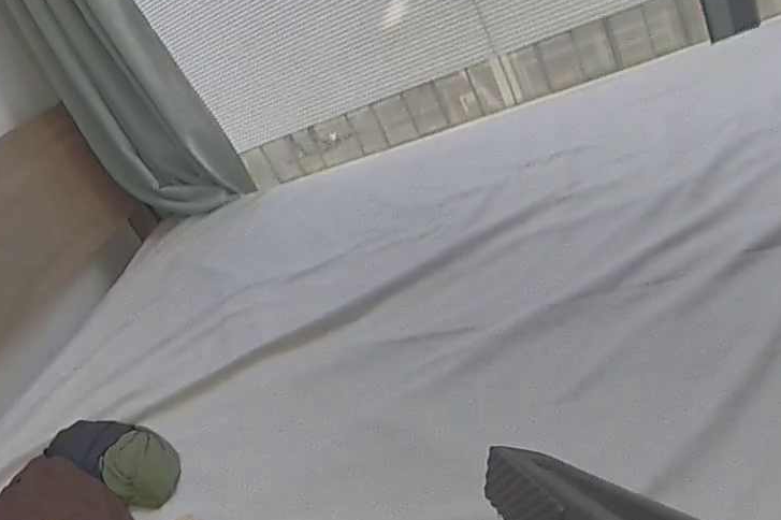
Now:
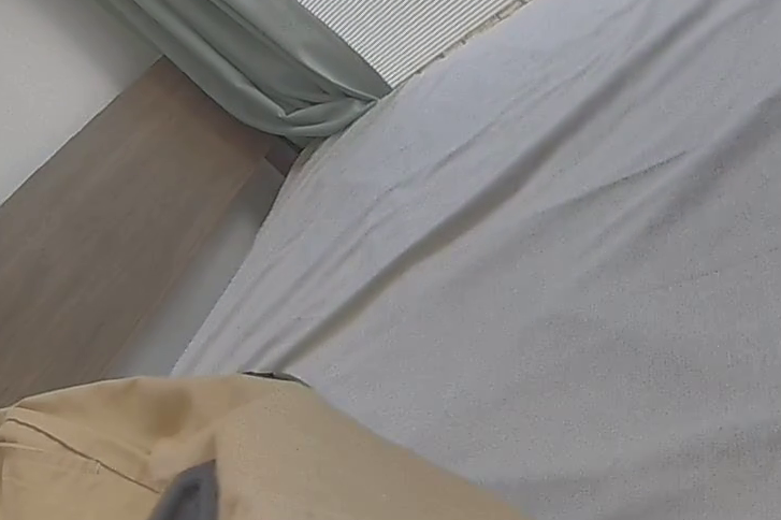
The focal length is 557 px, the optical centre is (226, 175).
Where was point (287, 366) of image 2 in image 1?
[144, 420]
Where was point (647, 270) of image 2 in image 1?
[444, 402]
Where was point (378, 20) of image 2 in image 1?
[260, 127]
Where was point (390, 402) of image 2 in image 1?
[240, 465]
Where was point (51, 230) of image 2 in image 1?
out of view
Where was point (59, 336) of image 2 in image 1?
out of view
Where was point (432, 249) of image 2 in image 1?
[282, 349]
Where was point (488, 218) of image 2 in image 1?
[331, 335]
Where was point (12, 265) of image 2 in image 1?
out of view
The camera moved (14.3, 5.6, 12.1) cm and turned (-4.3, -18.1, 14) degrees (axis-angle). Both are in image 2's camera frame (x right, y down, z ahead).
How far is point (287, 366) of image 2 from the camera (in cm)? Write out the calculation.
In image 1: (144, 420)
Lens distortion: too large to triangulate
Depth by eye ≈ 72.4 cm
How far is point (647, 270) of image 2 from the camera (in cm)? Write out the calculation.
In image 1: (444, 402)
Lens distortion: too large to triangulate
Depth by eye ≈ 36.0 cm
